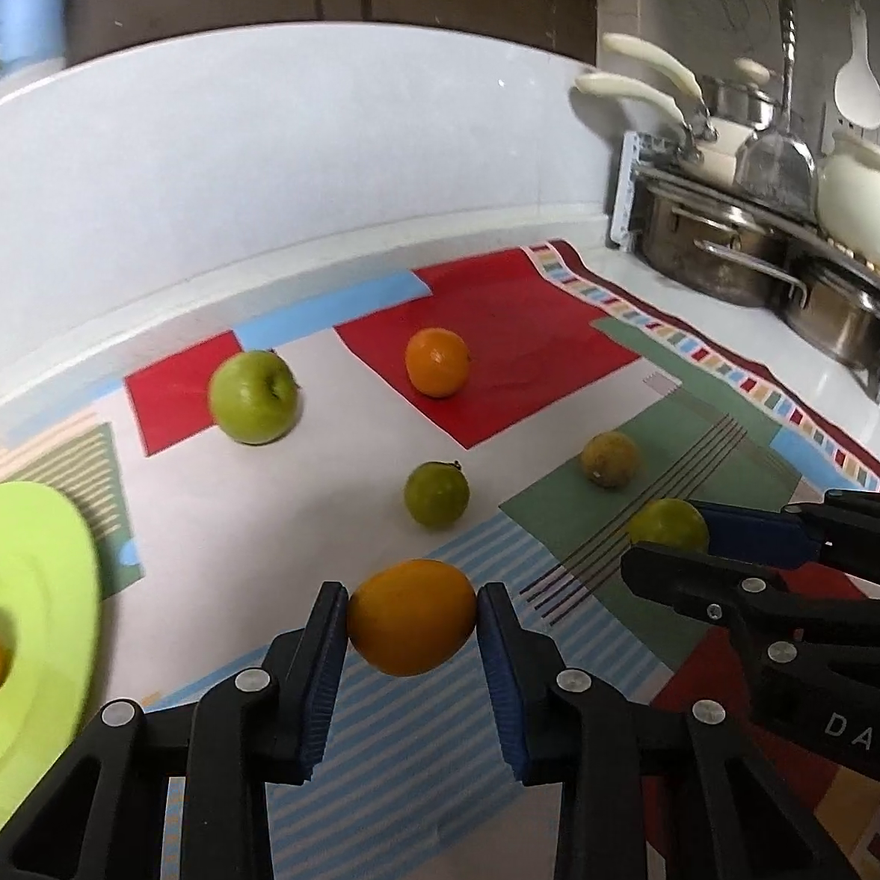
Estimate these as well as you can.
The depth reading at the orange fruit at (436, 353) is 24.9 cm.
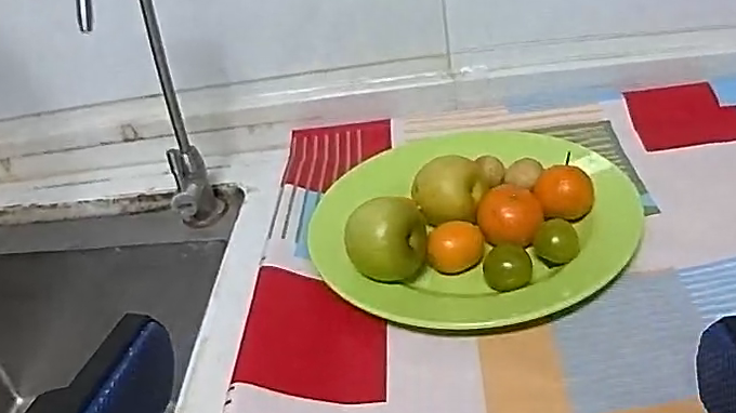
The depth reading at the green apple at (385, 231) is 37.7 cm.
